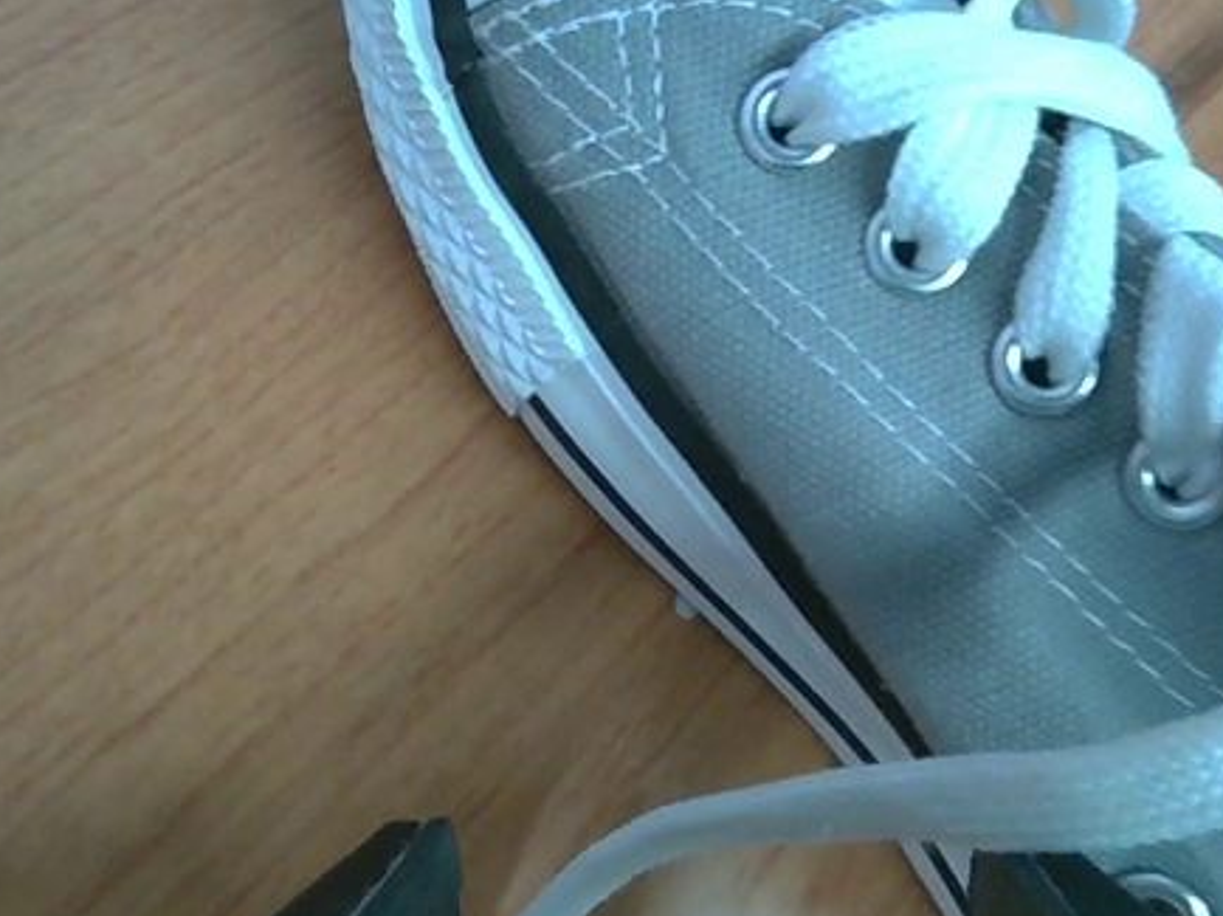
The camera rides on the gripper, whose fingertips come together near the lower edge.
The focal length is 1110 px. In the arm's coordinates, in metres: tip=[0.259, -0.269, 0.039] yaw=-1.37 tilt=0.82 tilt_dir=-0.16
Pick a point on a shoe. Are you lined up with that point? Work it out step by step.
Shoe: pixel (838, 252)
Spot straight below the gripper: (640, 888)
Gap right in the picture ≈ 0.006 m
Gap up in the picture ≈ 0.056 m
Picture right, in the arm's axes = (cos(yaw), sin(yaw)) = (cos(-1.37), sin(-1.37)) = (0.199, -0.980)
Picture up, in the arm's axes = (-sin(yaw), cos(yaw)) = (0.980, 0.199)
Move = gap right × picture right + gap up × picture up = 0.006 × (0.199, -0.980) + 0.056 × (0.980, 0.199) = (0.056, 0.005) m
Goal = tip + move = (0.259, -0.269) + (0.056, 0.005) = (0.315, -0.264) m
Length of the move = √(0.056² + 0.005²) = 0.056 m
Lined up (within 0.02 m)? 0.056 ≥ 0.02, so no
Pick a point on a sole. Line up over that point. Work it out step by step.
Sole: pixel (548, 376)
Spot straight below the gripper: (640, 888)
Gap right in the picture ≈ -0.015 m
Gap up in the picture ≈ 0.050 m
Picture right, in the arm's axes = (cos(yaw), sin(yaw)) = (cos(-1.37), sin(-1.37)) = (0.199, -0.980)
Picture up, in the arm's axes = (-sin(yaw), cos(yaw)) = (0.980, 0.199)
Move = gap right × picture right + gap up × picture up = -0.015 × (0.199, -0.980) + 0.050 × (0.980, 0.199) = (0.046, 0.025) m
Goal = tip + move = (0.259, -0.269) + (0.046, 0.025) = (0.305, -0.244) m
Length of the move = √(0.046² + 0.025²) = 0.052 m
Lined up before moving (within 0.02 m)? 0.052 ≥ 0.02, so no
